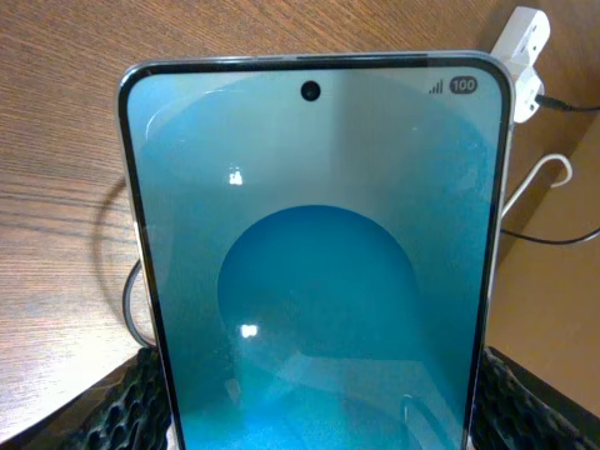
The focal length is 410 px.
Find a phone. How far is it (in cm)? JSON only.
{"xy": [315, 163], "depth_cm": 7.6}
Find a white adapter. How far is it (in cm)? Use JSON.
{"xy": [526, 31], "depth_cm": 40.5}
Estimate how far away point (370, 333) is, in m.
0.087
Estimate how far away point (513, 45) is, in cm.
40.9
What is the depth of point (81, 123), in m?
0.216
